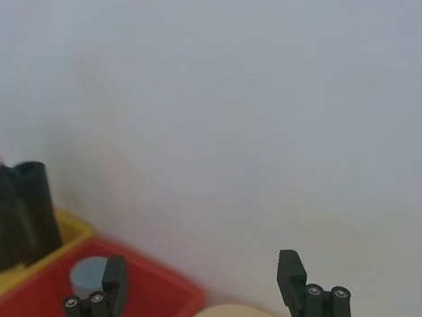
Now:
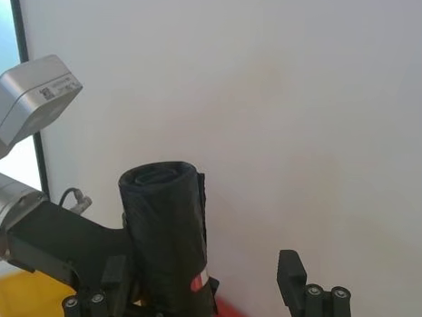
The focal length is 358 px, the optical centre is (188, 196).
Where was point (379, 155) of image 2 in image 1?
[260, 81]
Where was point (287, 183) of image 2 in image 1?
[177, 118]
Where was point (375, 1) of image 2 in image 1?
out of view
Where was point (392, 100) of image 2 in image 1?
[268, 23]
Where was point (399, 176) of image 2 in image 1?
[279, 100]
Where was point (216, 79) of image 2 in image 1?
[91, 10]
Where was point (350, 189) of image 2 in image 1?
[237, 118]
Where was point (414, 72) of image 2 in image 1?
out of view
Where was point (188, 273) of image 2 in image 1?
moved
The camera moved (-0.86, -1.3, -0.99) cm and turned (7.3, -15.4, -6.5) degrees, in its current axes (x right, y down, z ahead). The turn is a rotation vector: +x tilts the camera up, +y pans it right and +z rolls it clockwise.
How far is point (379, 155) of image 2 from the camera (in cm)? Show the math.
Match in image 1: (260, 81)
Lens distortion: small
Without the rotation = (260, 81) rotated by (-7.3, 15.4, 6.5) degrees = (376, 136)
Shift in y = 136 - 155 = -19 px
Pixels from centre = 136 - 196 = -60 px
Depth = (focal length · move down - pixels from centre · move ahead) / shift = (358 · (-1.3) - (-60) · (-0.99)) / (-19) = (-465.4 - 59.4) / (-19) = -524.8 / (-19) = 27.6 cm
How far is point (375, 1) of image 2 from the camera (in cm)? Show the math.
Match in image 1: out of view, so can't triangulate
Depth ≈ 24.6 cm
